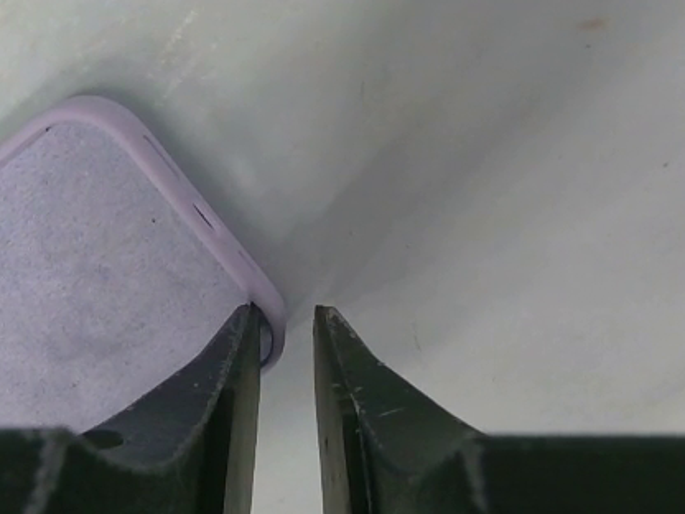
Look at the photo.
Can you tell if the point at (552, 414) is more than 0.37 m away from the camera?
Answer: No.
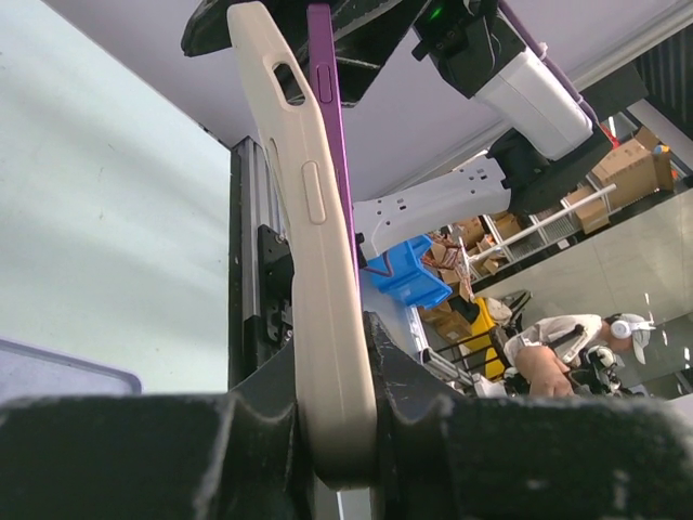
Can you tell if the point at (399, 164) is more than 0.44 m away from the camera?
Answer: Yes.
